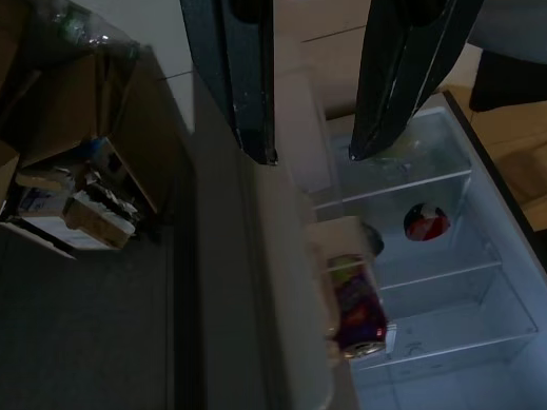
Tell me how far into the scene the spot at pixel (125, 144) sits, measured from the camera. (Unit: cm) A rough figure will do. Just the number.

82

depth of the spot at pixel (175, 243)
(Unit: cm) A rough figure will do. Just the number.

93

Find the depth of the spot at pixel (98, 10). (Unit: cm) A rough figure will do. Just the number.

86

From this vantage point, how far off is the spot at pixel (28, 25)? (Unit: cm) A rough figure will do. Just the number.

81

hey which is further back, the spot at pixel (174, 222) or the spot at pixel (508, 3)

spot at pixel (174, 222)

For this image, determine the depth of the spot at pixel (160, 240). (Unit: cm) A rough figure will do. Just the number.

93

